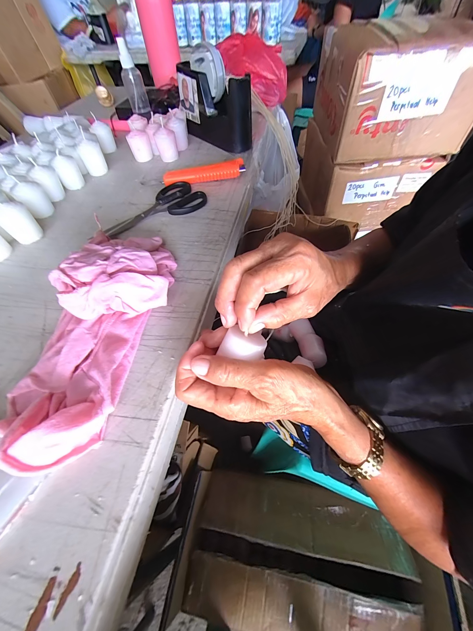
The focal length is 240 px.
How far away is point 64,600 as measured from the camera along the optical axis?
0.14 metres

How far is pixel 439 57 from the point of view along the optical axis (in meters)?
0.49

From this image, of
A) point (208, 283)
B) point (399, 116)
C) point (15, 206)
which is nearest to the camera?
point (208, 283)

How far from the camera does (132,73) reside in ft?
1.55

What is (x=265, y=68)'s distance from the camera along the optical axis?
553mm

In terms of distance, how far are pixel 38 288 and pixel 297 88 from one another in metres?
1.61

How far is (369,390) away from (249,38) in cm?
85.0

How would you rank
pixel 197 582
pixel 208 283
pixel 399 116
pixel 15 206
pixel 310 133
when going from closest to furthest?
pixel 208 283 < pixel 15 206 < pixel 197 582 < pixel 399 116 < pixel 310 133

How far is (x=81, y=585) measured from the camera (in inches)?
5.50

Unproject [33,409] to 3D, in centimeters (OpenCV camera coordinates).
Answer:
(-15.5, 7.2, 18.1)

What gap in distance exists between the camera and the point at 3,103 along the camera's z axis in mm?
1519

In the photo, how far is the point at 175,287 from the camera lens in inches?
10.70

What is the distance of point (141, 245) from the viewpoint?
0.28 metres

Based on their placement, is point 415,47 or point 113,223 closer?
point 113,223

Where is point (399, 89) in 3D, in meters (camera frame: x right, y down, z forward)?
(0.366, -0.505, 0.530)

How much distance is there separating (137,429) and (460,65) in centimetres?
88.6

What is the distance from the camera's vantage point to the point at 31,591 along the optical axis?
0.454 ft

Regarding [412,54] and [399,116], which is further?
[399,116]

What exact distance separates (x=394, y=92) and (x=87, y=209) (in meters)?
0.70

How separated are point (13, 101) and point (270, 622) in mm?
2757

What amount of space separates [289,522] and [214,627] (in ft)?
0.80

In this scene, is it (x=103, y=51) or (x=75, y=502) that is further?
(x=103, y=51)

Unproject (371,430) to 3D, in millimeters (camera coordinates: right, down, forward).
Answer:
(117, 99, 204)
